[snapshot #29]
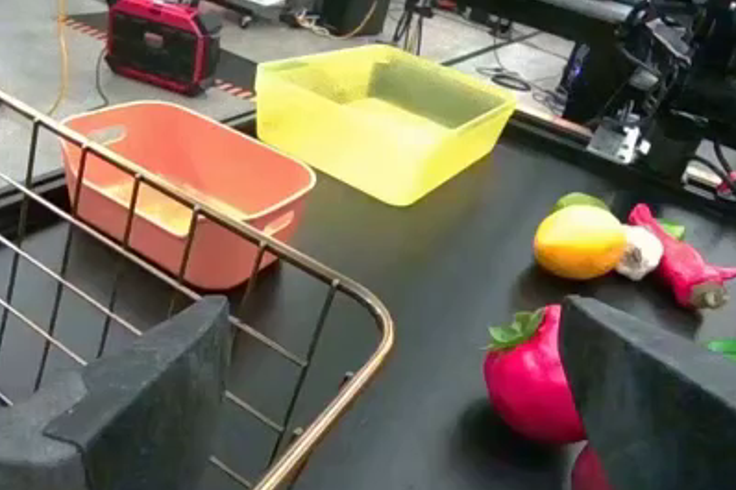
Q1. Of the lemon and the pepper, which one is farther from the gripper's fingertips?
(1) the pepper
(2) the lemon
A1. (1)

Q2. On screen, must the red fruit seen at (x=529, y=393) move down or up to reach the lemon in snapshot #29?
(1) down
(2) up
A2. (2)

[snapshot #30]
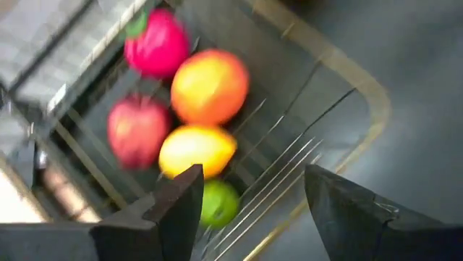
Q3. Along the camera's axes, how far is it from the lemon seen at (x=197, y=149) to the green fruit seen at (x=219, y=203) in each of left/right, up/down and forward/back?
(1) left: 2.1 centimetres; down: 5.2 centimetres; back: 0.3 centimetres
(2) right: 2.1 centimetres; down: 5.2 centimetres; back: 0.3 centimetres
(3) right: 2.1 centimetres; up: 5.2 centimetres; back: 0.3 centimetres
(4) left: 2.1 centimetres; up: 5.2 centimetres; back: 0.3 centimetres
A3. (2)

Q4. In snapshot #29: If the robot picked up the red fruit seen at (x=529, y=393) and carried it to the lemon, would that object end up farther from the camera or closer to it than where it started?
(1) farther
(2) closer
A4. (1)

